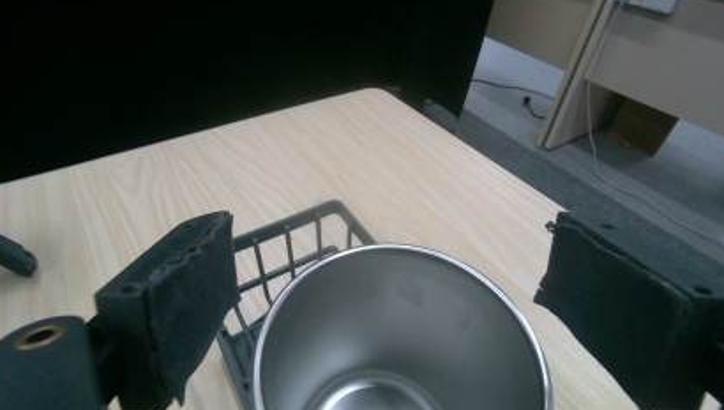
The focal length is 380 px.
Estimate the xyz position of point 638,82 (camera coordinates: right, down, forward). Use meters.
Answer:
(0.957, -0.425, 1.333)

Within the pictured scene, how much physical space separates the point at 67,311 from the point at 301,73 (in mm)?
868

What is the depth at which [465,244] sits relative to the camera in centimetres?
35.4

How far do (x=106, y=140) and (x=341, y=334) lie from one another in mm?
864

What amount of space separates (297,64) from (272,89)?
0.305 ft

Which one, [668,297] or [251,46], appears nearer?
[668,297]

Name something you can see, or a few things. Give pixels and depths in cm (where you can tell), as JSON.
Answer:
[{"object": "empty cup", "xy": [398, 343], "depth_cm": 16.1}, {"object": "basket", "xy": [286, 234]}]

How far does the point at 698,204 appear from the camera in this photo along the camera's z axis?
57.88 inches

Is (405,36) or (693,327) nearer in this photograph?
(693,327)

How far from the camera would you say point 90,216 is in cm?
35.2

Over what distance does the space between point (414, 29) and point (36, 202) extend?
1135 millimetres

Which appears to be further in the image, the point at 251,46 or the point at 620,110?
the point at 620,110

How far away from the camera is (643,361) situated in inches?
2.72

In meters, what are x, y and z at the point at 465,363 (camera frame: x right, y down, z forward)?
(0.039, 0.060, 0.146)

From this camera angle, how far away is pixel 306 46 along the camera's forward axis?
993mm

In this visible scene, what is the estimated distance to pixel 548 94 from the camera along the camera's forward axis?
2069 mm

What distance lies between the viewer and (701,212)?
4.696 ft

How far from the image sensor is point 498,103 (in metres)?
1.975
